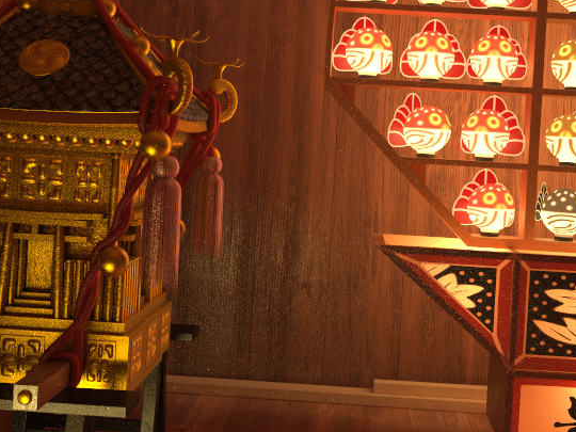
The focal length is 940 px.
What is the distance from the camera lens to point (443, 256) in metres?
2.60

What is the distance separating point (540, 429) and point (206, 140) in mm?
1266

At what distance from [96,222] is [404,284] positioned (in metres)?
1.80

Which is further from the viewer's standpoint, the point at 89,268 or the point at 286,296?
the point at 286,296

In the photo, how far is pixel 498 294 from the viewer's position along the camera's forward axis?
8.50ft

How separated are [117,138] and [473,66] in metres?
1.37

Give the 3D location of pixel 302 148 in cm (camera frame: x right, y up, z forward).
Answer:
(5, 24, 336)

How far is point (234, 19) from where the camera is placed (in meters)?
3.34

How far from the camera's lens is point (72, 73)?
1.69 metres

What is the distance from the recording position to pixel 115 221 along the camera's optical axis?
5.41 ft

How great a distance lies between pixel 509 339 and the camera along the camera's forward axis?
8.53 feet

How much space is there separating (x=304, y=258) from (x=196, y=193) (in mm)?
1316

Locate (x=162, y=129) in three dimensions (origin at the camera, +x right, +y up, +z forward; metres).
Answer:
(-0.21, 0.15, 1.62)

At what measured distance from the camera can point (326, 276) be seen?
133 inches

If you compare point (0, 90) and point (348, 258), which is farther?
point (348, 258)

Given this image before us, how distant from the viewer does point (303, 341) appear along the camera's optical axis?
11.2 feet

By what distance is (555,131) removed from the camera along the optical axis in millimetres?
2685

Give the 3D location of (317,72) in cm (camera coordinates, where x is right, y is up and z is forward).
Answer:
(10, 51, 333)

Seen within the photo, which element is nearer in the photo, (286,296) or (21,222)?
(21,222)

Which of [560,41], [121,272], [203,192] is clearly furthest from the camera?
[560,41]

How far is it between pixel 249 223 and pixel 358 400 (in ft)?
2.38

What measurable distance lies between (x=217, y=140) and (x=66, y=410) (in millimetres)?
1900

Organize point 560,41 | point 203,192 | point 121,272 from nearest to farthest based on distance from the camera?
point 121,272 → point 203,192 → point 560,41
